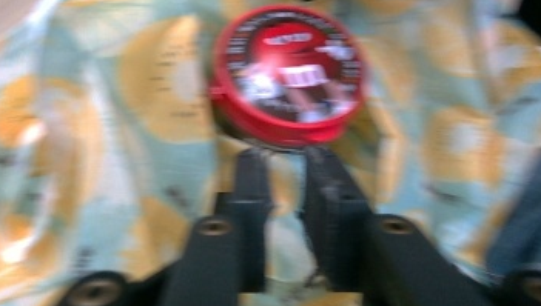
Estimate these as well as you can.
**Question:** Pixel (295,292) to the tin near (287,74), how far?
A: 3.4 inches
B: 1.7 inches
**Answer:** A

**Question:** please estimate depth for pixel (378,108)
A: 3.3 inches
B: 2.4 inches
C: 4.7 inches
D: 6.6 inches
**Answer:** D

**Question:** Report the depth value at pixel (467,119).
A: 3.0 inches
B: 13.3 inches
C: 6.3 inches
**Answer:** C

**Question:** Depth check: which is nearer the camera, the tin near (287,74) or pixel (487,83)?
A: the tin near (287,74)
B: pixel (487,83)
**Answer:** A

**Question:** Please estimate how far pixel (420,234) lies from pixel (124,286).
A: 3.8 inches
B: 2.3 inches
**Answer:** B

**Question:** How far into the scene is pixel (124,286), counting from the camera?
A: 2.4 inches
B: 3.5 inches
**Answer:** A

